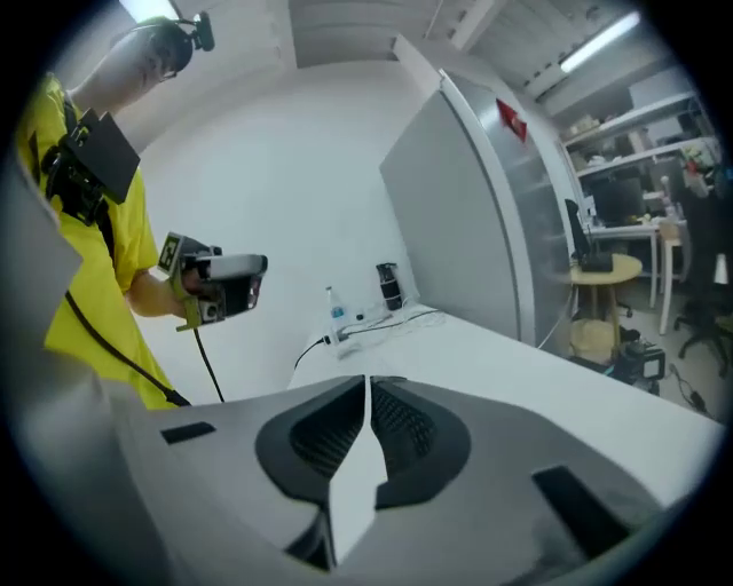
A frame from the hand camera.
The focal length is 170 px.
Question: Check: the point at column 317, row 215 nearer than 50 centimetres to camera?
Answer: Nope

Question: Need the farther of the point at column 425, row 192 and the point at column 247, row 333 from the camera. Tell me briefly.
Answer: the point at column 247, row 333

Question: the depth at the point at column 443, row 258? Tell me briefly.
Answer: 61.3 centimetres, roughly.

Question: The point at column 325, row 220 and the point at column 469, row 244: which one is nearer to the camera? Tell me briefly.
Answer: The point at column 469, row 244 is in front.

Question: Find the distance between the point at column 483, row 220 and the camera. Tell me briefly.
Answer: Looks like 40.7 centimetres.

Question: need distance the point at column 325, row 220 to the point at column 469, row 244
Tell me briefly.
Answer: They're about 67.6 centimetres apart.

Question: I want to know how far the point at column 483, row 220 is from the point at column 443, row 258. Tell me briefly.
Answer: It comes to 22.1 centimetres.

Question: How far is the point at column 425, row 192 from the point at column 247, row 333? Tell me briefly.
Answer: Best guess: 106.8 centimetres.

